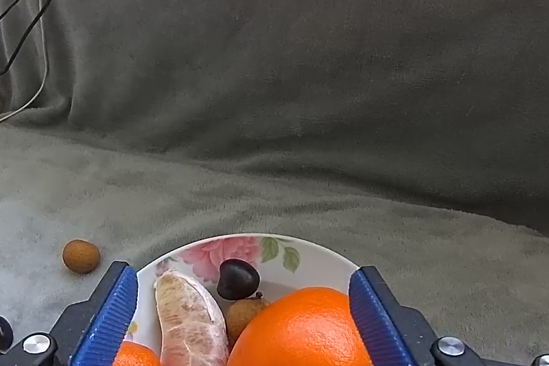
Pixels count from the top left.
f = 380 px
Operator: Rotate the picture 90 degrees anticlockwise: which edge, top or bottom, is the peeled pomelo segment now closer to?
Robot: Bottom
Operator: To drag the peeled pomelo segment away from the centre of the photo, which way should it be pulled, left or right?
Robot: Left
